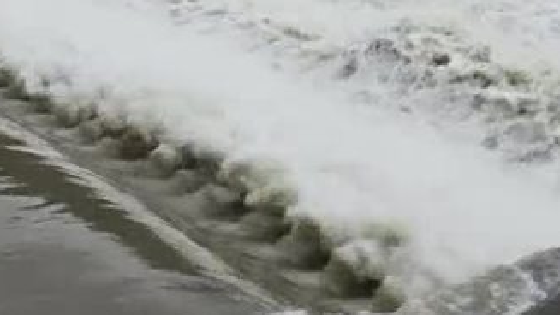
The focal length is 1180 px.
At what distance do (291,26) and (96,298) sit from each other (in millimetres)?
4750

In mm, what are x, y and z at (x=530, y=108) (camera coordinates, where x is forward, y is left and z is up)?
(6985, -1463, 287)

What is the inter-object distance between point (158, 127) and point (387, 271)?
6.98 feet

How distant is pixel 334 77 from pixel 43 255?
145 inches

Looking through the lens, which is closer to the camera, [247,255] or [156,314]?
[156,314]

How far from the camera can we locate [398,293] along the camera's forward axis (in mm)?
4895

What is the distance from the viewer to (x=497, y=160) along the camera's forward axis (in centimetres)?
655

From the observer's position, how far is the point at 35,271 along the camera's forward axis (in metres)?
4.40

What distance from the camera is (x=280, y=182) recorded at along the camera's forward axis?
5.92 m

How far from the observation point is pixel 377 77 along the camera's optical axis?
7738mm

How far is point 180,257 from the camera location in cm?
475

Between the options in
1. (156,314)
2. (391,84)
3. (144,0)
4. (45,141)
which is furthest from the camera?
(144,0)

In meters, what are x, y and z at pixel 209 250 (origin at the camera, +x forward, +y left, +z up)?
(5.07, 0.30, -0.40)

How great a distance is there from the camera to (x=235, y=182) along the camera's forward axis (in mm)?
6038

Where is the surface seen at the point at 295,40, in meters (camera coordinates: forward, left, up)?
(8.46, -0.11, 0.84)

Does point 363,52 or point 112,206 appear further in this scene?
point 363,52

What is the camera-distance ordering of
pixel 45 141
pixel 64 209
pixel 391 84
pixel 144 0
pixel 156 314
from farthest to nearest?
pixel 144 0 → pixel 391 84 → pixel 45 141 → pixel 64 209 → pixel 156 314

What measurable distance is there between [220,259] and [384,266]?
72cm

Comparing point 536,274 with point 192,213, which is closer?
point 536,274

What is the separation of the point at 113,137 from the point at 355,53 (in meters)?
1.97

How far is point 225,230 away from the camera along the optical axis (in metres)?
5.53

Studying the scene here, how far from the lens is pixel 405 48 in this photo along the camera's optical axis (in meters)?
7.87

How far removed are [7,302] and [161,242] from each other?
2.90 ft
